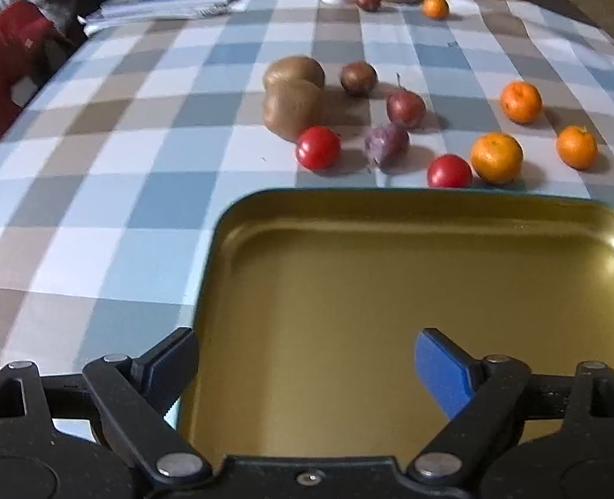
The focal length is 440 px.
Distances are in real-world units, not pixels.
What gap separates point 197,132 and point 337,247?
0.191 m

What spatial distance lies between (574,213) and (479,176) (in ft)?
0.284

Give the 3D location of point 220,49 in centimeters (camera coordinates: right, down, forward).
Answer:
(-10.9, -25.1, 50.6)

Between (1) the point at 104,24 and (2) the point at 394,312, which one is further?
(1) the point at 104,24

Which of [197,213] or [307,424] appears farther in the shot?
[197,213]

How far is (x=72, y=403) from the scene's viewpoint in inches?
3.40

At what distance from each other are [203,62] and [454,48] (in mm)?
317

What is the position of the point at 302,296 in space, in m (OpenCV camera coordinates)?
(-0.003, 0.029, 0.273)

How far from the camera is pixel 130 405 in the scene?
7.6 cm

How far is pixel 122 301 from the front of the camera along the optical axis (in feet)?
0.906

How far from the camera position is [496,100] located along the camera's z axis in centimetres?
41.7

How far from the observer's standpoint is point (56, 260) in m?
0.300

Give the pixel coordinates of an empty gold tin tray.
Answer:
(425, 226)

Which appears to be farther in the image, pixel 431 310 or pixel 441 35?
pixel 441 35

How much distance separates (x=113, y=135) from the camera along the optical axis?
0.399 m

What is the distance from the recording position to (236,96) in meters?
0.431

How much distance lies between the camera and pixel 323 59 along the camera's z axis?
0.479 metres

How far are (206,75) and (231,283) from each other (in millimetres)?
298
